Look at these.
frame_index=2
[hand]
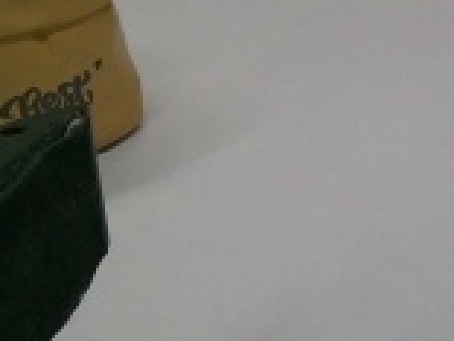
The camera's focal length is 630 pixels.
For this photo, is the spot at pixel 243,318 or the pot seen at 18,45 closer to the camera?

spot at pixel 243,318

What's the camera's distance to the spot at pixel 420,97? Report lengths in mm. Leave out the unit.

271

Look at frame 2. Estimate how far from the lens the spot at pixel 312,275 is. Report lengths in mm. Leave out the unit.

193

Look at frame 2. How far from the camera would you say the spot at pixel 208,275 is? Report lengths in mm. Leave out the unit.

200

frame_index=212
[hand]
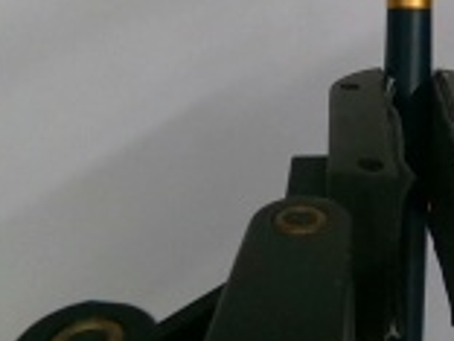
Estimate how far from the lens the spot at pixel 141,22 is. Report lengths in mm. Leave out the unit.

163

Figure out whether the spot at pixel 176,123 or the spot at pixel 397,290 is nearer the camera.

spot at pixel 397,290

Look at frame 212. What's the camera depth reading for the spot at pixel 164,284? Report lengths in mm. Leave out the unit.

154

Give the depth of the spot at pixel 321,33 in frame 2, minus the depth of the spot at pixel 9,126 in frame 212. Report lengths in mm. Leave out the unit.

181

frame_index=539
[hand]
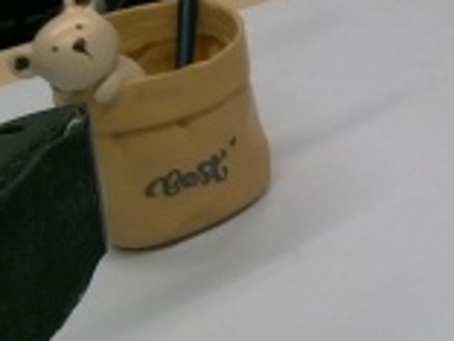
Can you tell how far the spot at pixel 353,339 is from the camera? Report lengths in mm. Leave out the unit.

212

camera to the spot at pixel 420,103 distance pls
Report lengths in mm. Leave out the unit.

312

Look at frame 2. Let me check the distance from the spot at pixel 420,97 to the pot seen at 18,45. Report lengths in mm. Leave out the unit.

160

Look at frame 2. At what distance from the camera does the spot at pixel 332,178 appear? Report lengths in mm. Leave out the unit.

230

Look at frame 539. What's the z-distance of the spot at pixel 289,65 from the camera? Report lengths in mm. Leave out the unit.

365

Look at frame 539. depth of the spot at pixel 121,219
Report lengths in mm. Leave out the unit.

262

